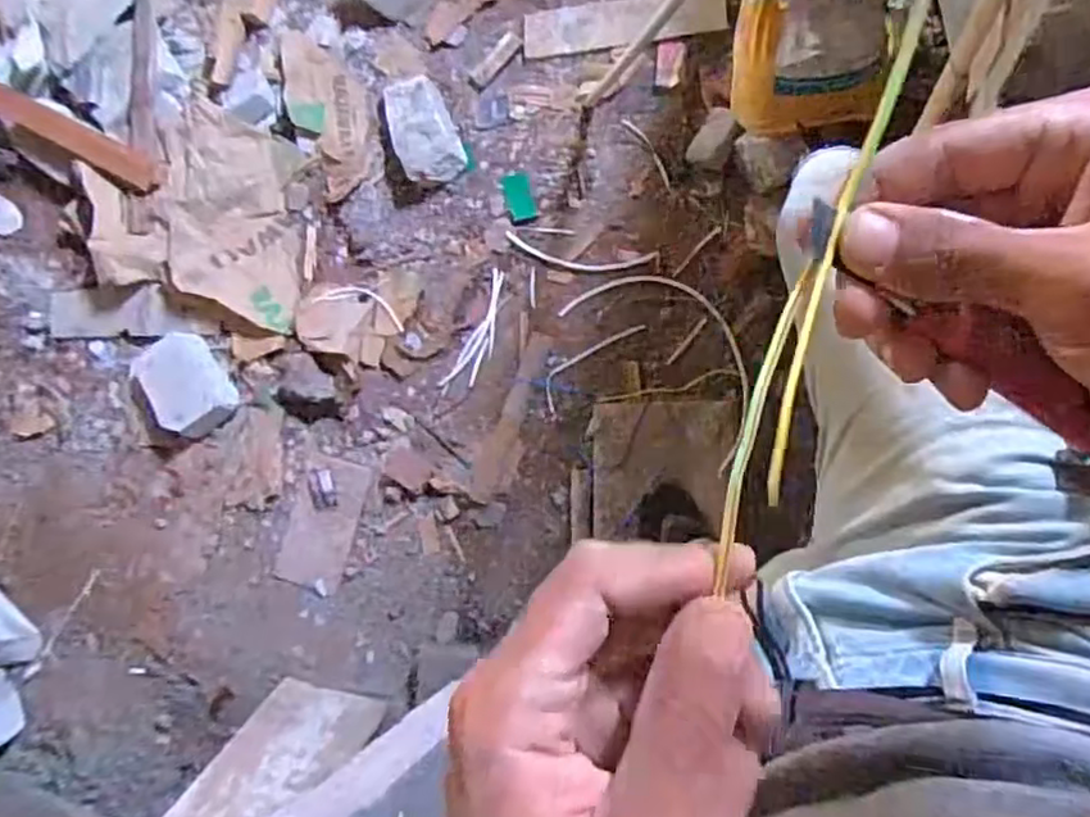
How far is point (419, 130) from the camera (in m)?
1.484
